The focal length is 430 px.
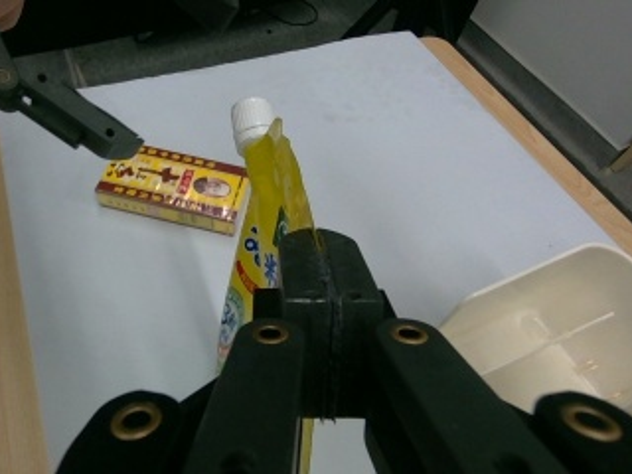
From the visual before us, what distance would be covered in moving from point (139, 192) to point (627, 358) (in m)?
0.375

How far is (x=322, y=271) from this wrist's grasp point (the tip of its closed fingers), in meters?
0.021

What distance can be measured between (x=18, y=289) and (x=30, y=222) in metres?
0.060

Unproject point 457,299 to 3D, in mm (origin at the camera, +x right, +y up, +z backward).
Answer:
(114, -51, -363)

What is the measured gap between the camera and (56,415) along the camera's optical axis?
0.866 ft

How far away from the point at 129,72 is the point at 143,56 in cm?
9.4

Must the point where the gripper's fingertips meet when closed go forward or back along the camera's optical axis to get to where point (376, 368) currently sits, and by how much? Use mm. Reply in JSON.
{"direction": "back", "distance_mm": 41}

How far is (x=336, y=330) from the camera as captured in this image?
0.081 metres

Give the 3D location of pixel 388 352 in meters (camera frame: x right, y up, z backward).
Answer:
(0.011, -0.018, -0.069)

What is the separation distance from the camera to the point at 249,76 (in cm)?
47.7

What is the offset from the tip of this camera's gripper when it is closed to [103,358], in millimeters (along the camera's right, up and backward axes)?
(-148, -77, -175)

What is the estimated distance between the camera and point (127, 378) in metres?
0.284

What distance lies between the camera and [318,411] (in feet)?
0.272

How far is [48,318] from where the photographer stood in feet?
0.971

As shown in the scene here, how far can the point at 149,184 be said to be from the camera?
13.66 inches

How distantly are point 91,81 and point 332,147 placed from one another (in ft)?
3.909

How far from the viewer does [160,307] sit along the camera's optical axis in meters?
0.316

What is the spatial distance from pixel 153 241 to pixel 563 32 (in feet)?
4.872

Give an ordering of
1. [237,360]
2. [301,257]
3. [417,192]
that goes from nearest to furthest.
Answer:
1. [237,360]
2. [301,257]
3. [417,192]

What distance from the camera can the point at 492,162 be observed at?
458mm

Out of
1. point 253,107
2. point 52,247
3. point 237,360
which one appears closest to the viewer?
point 237,360

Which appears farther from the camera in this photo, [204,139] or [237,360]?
[204,139]

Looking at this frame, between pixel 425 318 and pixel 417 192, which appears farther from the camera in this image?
pixel 417 192

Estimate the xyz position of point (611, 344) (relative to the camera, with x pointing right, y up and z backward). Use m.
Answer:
(0.202, -0.074, -0.314)

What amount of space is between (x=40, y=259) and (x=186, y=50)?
1325 millimetres

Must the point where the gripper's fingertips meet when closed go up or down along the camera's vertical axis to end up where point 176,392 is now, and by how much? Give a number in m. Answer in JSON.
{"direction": "down", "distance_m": 0.098}

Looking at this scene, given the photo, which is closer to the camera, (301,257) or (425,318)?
(301,257)
